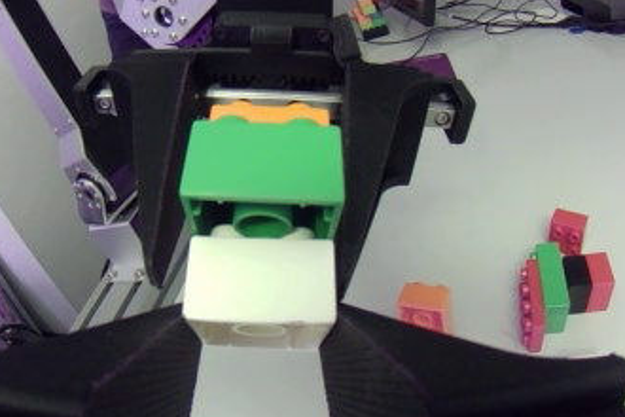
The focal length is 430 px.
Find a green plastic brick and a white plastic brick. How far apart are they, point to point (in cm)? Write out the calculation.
Green plastic brick: at (258, 179), depth ≈ 9.5 cm
White plastic brick: at (258, 287), depth ≈ 9.6 cm
Difference across the image ≈ 2.4 cm
Depth difference = 9.6 − 9.5 = 0.1 cm
Distance = √(difference across the image² + depth difference²) = √(2.4² + 0.1²) = 2.4 cm
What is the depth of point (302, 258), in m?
0.10
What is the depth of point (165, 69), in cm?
14.4
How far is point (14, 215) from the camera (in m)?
1.22
